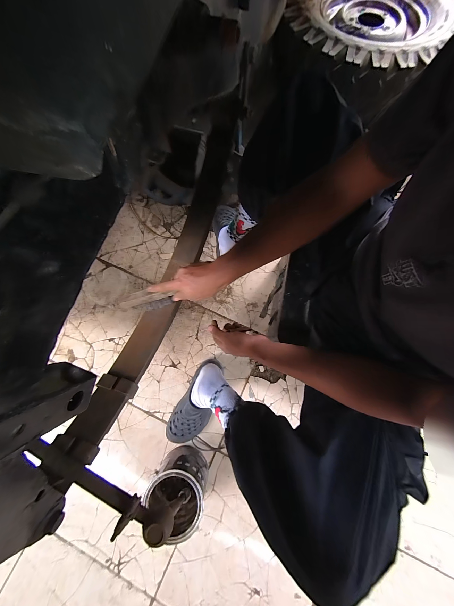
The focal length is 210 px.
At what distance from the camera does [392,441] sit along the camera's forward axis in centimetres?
32.2

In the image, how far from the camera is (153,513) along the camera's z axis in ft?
1.007

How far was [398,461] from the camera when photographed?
307 mm

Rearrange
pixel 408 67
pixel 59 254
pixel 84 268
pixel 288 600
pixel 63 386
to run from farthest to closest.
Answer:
pixel 408 67 → pixel 288 600 → pixel 63 386 → pixel 84 268 → pixel 59 254

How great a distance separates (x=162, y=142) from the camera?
0.269 metres

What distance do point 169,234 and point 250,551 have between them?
109.0cm

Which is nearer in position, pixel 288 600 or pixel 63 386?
pixel 63 386

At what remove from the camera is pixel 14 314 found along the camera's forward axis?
0.164 metres

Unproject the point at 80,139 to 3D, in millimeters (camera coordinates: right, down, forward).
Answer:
(-77, -85, 109)

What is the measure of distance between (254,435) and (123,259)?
0.755 m

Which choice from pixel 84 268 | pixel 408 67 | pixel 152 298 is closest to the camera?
pixel 84 268

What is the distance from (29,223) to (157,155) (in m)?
0.161

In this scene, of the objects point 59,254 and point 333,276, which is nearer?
point 59,254

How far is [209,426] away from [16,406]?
0.614 m

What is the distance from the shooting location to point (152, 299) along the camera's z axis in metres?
0.493

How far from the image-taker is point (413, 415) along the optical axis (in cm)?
28.1

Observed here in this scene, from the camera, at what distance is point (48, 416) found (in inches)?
8.84

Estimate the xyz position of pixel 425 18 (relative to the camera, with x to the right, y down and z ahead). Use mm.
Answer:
(803, -1149, 844)

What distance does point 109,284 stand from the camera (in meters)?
0.800

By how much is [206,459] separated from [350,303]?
648 millimetres

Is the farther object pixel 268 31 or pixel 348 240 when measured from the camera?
pixel 268 31

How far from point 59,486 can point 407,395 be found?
50.7 centimetres

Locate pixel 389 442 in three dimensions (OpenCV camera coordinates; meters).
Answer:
(0.250, 0.214, 0.321)
